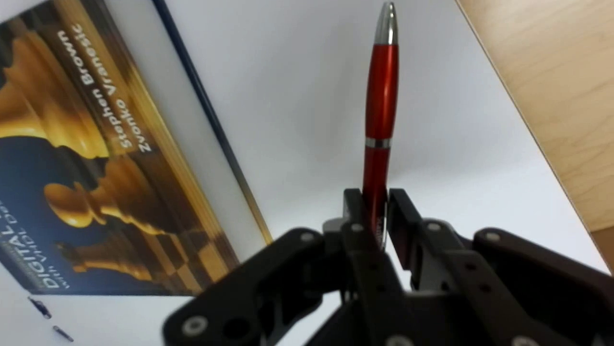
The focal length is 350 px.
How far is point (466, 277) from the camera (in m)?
0.09
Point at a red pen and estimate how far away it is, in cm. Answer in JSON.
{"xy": [382, 92], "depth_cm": 14.0}
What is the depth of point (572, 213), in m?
0.18
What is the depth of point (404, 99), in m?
0.17
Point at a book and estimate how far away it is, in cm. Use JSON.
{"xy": [110, 167], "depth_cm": 20.1}
